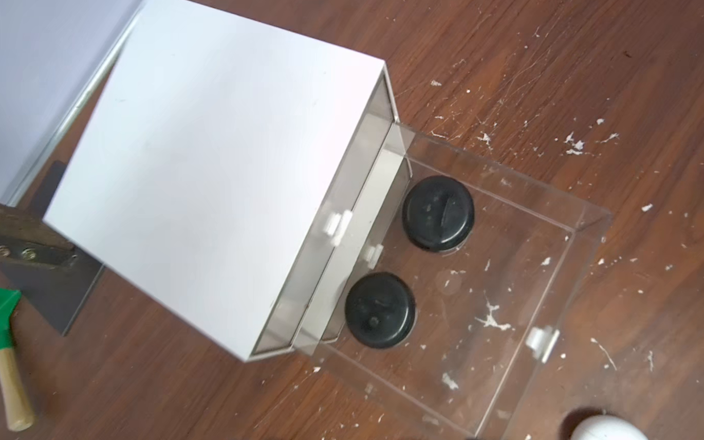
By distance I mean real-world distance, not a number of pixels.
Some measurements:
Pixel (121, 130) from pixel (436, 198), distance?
19.7 centimeters.
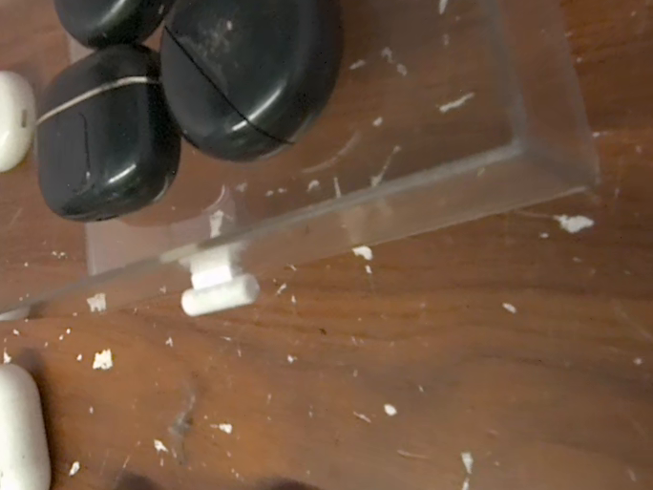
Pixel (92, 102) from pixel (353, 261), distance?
9.2 centimeters.
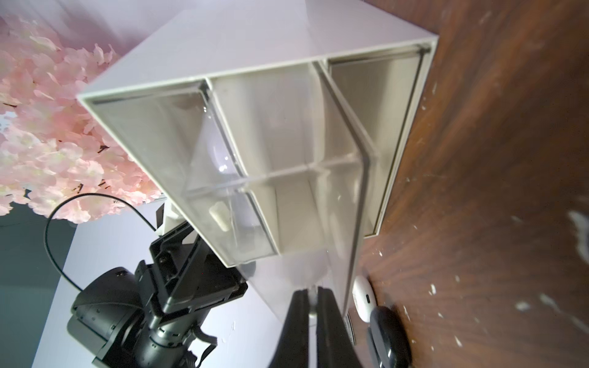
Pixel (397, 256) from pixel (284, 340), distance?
13.4 centimeters.
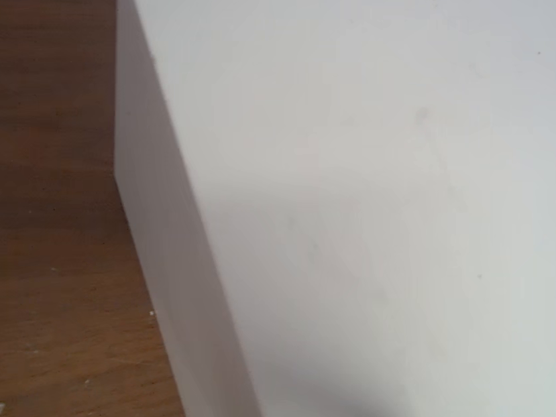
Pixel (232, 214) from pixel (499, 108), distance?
8.8 centimeters.
